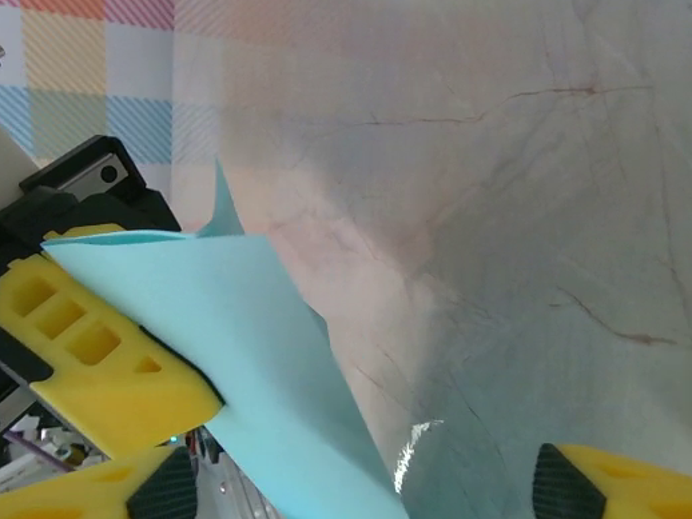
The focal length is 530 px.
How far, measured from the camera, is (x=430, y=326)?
0.172m

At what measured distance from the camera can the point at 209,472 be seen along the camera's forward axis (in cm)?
52.2

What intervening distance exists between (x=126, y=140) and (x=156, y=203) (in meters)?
0.585

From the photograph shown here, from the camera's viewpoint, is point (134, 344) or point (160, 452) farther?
point (134, 344)

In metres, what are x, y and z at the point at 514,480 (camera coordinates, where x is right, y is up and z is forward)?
(0.045, -0.060, 0.138)

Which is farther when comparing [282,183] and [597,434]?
[282,183]

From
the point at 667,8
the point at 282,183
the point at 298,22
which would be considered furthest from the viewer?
the point at 282,183

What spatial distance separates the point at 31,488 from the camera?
7.4 centimetres

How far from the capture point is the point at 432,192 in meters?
0.168

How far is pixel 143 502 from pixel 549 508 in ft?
0.211

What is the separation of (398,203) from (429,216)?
0.78 inches

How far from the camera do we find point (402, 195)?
0.184m

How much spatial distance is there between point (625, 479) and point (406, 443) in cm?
12.1

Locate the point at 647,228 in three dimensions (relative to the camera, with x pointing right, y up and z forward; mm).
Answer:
(60, 6, 102)

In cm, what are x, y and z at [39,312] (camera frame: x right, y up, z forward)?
(-7.7, -1.3, 13.1)

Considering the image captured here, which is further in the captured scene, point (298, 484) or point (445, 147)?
point (445, 147)

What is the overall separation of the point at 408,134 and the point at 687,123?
9.6 cm

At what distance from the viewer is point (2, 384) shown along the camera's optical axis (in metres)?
0.164

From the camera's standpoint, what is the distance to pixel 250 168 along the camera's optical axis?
1.171 feet

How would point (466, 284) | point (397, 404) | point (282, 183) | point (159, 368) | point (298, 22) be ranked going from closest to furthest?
point (159, 368), point (466, 284), point (397, 404), point (298, 22), point (282, 183)

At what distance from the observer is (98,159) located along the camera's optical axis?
0.602ft

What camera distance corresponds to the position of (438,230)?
0.165 metres
